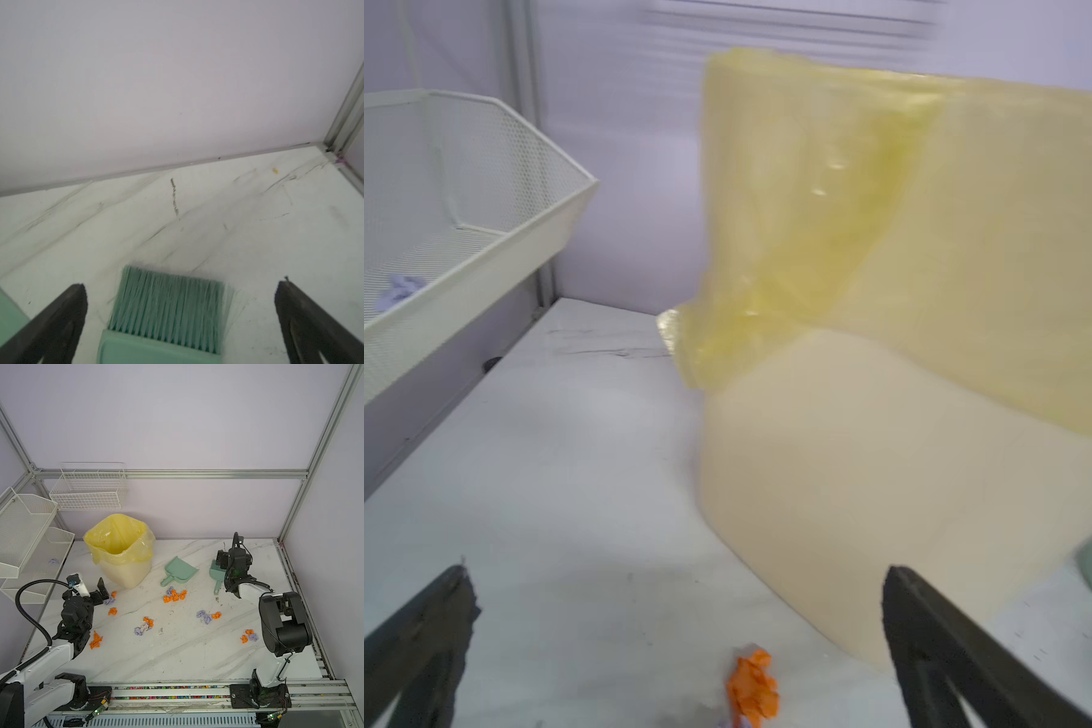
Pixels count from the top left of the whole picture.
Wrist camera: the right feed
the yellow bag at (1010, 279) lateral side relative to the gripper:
Right
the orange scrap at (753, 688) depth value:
23 cm
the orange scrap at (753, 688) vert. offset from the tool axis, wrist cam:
Down 16 cm
